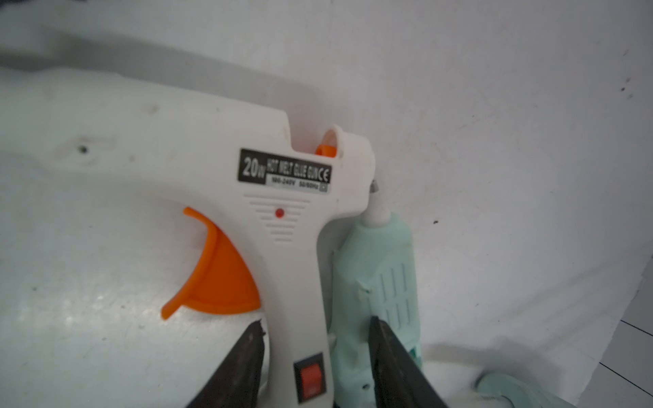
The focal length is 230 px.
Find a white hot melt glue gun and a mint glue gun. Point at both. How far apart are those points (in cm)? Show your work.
White hot melt glue gun: at (212, 158), depth ≈ 6.3 cm
Mint glue gun: at (385, 254), depth ≈ 9.4 cm
Offset across the image ≈ 6.5 cm
Depth offset = 9.4 - 6.3 = 3.1 cm
Straight-line distance = √(offset across the image² + depth offset²) = √(6.5² + 3.1²) = 7.2 cm
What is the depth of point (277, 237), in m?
0.068
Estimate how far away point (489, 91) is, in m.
0.116
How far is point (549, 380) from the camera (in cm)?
22.2
